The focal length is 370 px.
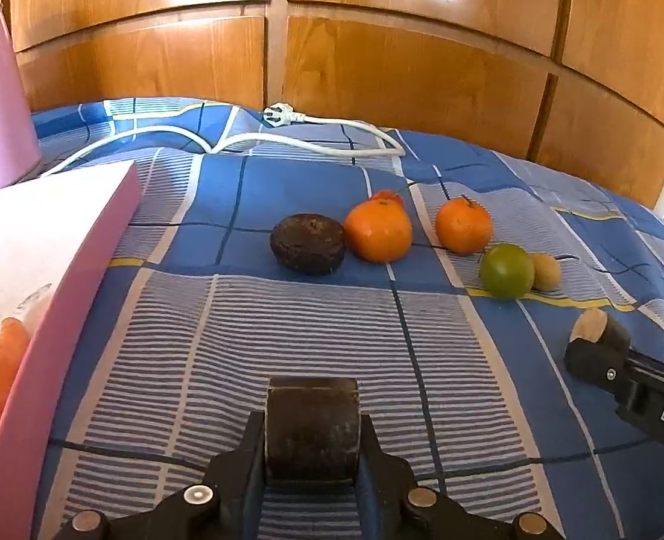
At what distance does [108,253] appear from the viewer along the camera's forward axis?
0.176 metres

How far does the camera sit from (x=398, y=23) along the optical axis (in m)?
0.385

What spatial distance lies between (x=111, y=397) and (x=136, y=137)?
1.133ft

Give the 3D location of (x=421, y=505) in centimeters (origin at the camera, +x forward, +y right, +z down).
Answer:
(6.9, 2.1, 5.1)

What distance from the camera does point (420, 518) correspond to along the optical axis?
0.212 feet

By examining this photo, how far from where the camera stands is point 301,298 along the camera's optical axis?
17.8cm

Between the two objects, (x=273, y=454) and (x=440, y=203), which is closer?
(x=273, y=454)

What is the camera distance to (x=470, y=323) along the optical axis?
0.591 ft

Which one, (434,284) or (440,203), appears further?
(440,203)

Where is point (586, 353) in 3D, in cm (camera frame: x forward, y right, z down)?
(14.7, 12.5, 3.5)

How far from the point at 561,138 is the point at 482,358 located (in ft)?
1.646

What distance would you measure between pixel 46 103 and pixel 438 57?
0.527 metres

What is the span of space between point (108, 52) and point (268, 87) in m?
0.219

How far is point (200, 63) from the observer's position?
0.390 metres

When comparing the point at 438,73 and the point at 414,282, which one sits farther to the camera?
the point at 438,73

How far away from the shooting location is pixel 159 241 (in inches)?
8.01

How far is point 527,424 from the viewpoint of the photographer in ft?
0.422

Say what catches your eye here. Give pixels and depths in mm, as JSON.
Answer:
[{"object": "pink tray", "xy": [58, 330], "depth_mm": 112}]
